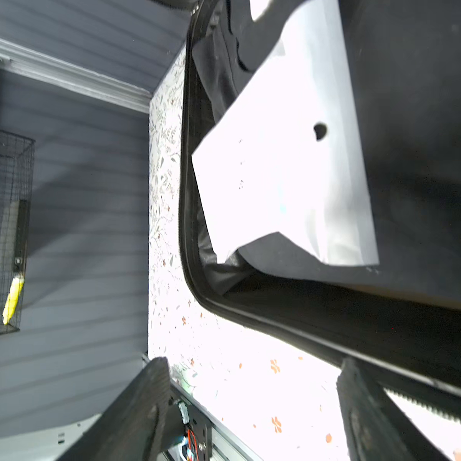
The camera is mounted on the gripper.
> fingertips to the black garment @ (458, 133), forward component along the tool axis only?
4.0 cm
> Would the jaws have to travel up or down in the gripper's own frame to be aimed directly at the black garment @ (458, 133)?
up
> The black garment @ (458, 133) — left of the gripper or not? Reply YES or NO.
NO
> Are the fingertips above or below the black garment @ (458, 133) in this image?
below
